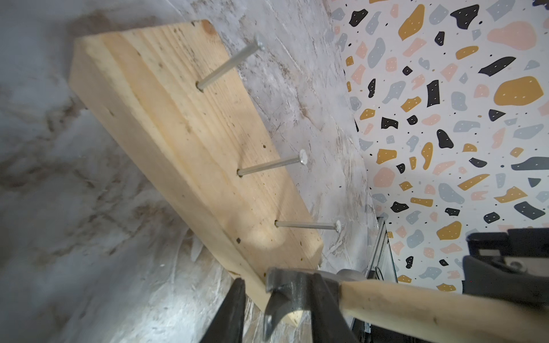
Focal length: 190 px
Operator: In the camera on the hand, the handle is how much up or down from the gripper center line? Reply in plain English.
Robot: Jog 0.3cm down.
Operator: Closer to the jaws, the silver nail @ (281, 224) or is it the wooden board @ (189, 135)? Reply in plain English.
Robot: Should be the silver nail.
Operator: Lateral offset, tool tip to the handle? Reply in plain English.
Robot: About 7.4cm to the right.
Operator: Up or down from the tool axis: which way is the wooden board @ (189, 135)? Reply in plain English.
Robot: Shift up.
